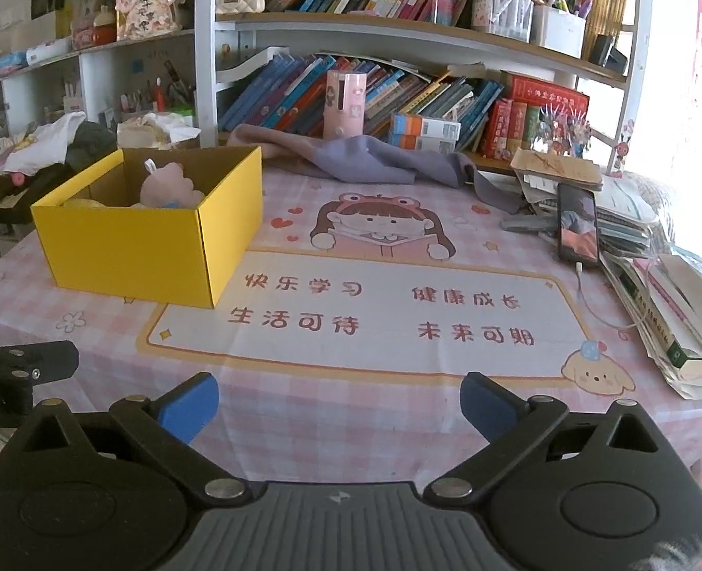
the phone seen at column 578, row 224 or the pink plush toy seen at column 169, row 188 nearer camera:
the pink plush toy
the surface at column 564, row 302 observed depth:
45.6 centimeters
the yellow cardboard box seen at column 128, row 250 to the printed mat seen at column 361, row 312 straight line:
25.8 centimeters
